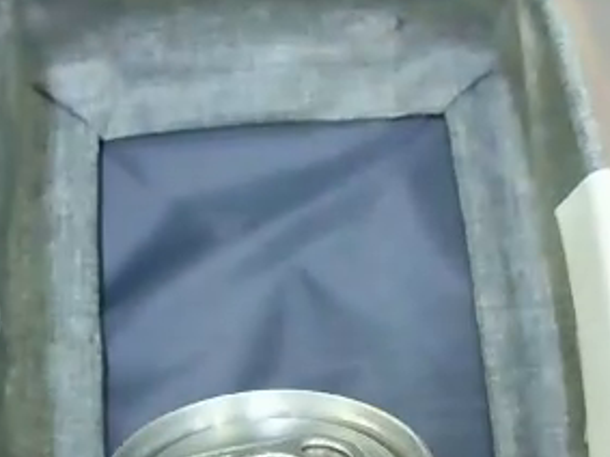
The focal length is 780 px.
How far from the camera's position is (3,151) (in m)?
0.281

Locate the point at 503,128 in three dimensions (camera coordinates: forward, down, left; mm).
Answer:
(346, -47, -90)

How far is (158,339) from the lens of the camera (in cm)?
32.8

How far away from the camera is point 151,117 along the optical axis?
0.358m

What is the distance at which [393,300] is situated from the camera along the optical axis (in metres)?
0.334

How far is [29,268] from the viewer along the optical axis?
0.298 metres

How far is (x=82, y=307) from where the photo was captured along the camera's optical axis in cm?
32.4

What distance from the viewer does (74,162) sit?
343 mm

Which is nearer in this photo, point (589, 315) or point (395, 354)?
point (589, 315)

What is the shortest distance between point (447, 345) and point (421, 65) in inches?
5.02

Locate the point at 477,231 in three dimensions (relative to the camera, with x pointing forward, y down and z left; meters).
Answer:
(0.342, 0.000, -0.076)

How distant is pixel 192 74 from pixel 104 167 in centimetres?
6.0

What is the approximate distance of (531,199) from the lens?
0.327m

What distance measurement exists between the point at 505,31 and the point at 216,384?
7.89 inches

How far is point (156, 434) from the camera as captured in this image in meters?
0.127

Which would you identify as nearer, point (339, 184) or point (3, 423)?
point (3, 423)

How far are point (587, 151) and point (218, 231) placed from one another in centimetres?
16.1

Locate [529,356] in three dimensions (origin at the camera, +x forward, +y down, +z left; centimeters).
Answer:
(31.5, 5.1, -9.4)

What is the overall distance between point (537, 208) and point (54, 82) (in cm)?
21.7

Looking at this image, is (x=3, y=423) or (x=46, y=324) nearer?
(x=3, y=423)

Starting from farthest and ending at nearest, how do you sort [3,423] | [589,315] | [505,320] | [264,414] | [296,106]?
[296,106] → [505,320] → [589,315] → [3,423] → [264,414]

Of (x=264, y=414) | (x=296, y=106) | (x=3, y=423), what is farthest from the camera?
(x=296, y=106)

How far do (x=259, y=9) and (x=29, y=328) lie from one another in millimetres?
163
